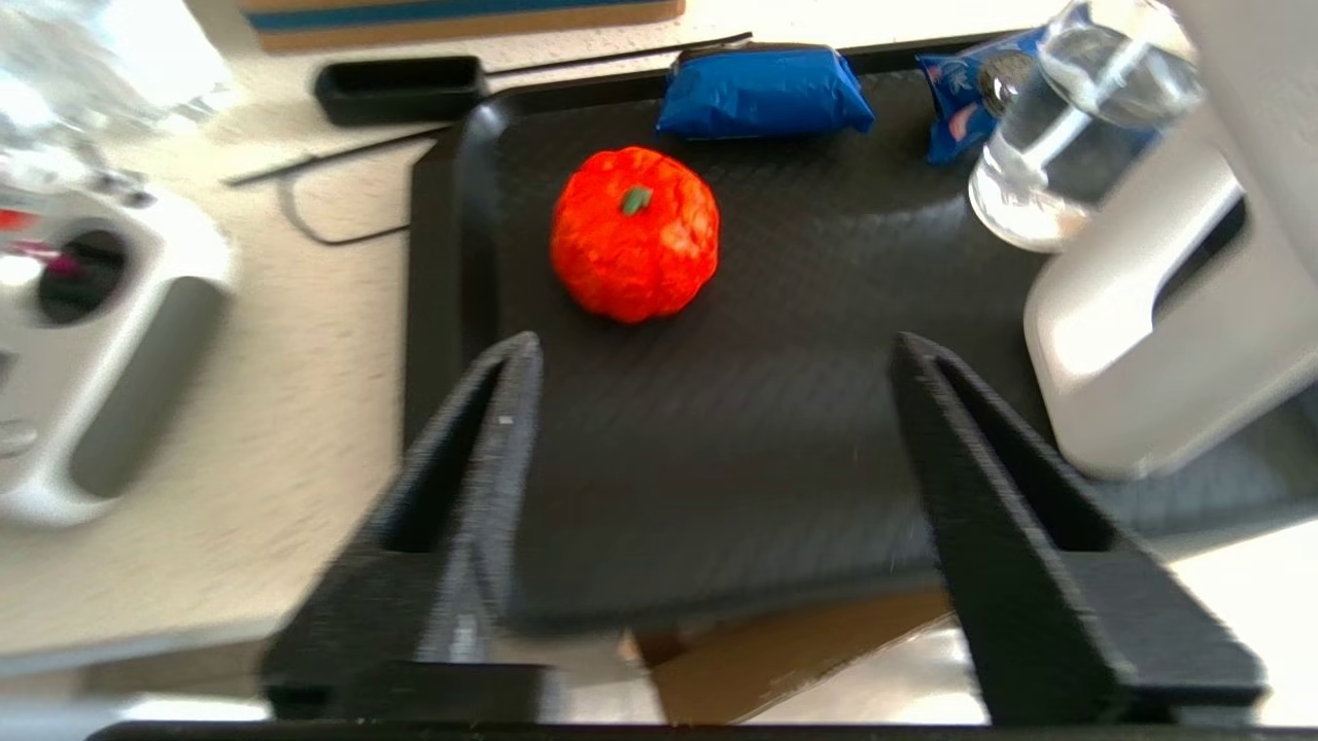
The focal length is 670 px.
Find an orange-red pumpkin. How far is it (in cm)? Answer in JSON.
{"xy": [635, 234], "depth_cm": 28.4}
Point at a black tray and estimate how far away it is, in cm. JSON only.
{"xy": [783, 432], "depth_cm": 30.0}
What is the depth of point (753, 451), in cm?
29.6
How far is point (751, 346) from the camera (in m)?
0.32
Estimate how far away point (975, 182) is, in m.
0.35
